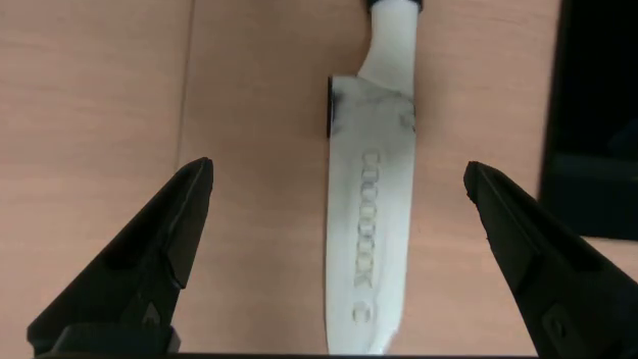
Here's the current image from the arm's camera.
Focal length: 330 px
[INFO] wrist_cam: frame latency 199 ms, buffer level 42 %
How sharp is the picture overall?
Soft and a little blurry
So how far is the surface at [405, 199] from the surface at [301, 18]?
12 centimetres.
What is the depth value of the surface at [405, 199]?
19 centimetres.
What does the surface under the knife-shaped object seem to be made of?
It looks like it is made of wood, or something with a wood finish.
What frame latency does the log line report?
199 ms
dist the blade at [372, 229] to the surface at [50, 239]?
18 centimetres.
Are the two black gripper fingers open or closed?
Open
